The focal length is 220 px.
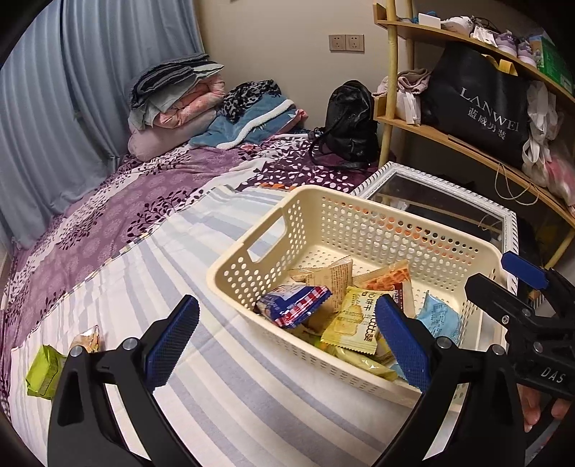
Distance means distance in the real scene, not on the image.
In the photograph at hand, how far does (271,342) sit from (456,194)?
1.783 feet

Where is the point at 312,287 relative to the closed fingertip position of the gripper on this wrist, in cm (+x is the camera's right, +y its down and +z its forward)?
(2.4, 1.1, 6.0)

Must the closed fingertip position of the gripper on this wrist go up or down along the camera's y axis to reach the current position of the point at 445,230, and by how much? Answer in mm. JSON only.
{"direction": "up", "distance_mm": 40}

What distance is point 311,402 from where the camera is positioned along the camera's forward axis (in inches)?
7.32

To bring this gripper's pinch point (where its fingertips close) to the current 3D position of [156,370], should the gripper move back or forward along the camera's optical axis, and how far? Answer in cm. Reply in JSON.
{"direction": "back", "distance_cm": 7.0}

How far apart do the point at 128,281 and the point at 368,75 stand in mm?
1077

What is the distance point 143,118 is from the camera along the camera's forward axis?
899 mm

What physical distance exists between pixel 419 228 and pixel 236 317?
0.262 m

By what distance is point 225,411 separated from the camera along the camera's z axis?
0.604 feet

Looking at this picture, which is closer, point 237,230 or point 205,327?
point 205,327

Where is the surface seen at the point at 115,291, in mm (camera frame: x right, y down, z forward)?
(-357, 117, 356)

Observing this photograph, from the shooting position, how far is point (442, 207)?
1.369 ft

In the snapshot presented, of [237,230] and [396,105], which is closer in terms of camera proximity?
[237,230]

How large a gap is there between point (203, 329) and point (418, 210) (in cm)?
46.9

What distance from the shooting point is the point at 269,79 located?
3.385ft

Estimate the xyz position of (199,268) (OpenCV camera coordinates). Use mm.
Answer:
(-149, 56, 362)

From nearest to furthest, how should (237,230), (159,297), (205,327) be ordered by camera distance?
(205,327), (159,297), (237,230)

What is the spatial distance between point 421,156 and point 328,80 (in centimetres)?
55.1

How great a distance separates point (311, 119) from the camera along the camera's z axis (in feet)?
3.480

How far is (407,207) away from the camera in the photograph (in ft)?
1.420

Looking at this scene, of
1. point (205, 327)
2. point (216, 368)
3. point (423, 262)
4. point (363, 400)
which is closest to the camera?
point (363, 400)

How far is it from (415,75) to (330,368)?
0.718m

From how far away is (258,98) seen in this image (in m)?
1.017

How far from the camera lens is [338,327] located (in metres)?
0.190

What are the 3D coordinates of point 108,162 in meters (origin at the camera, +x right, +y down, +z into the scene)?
(-1.099, -0.452, 0.993)

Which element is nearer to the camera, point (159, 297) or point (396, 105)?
point (159, 297)

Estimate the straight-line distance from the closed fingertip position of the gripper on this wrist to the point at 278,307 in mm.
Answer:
63
